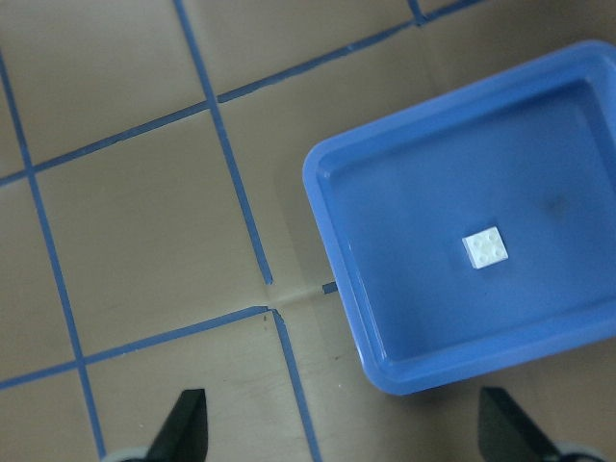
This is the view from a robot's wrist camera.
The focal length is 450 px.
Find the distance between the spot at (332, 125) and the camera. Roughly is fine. 50 cm.
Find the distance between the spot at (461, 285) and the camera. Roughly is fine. 47 cm.
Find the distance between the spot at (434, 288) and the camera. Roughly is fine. 47 cm.
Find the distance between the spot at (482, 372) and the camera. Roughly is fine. 44 cm.
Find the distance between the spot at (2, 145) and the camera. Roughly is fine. 54 cm.
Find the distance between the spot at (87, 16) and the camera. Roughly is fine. 54 cm.
